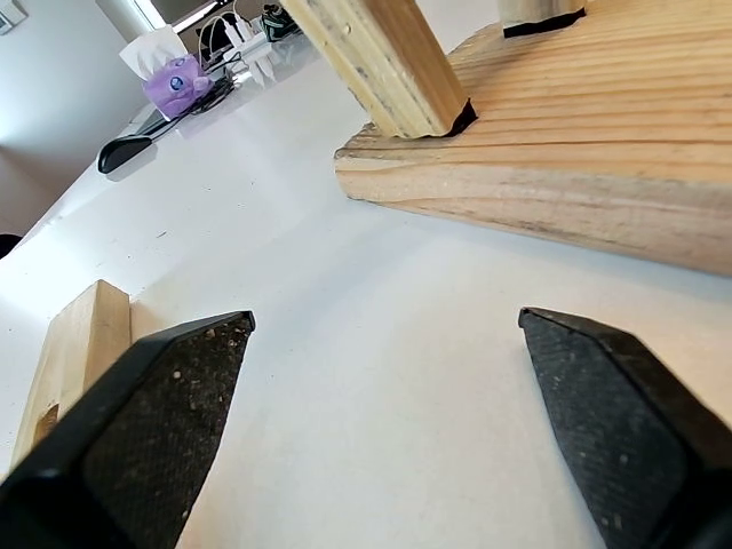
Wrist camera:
(1) Camera distance of the board seen at 595,159?
Solution: around 4in
(2) Which is at a greater distance from the camera, the surface at 420,359 or the surface at 432,151?
Solution: the surface at 432,151
(3) Could you estimate how far the surface at 394,420 is from the camera?
Solution: around 4in
(4) From where the camera sits, does the surface at 652,96 lie nearer than the surface at 198,483? Yes or no?
Solution: no
(5) Give the depth of the surface at 660,259 relative to the camera.
Solution: around 4in
(6) What's the z-distance of the surface at 375,374 from the camera?
Solution: around 4in
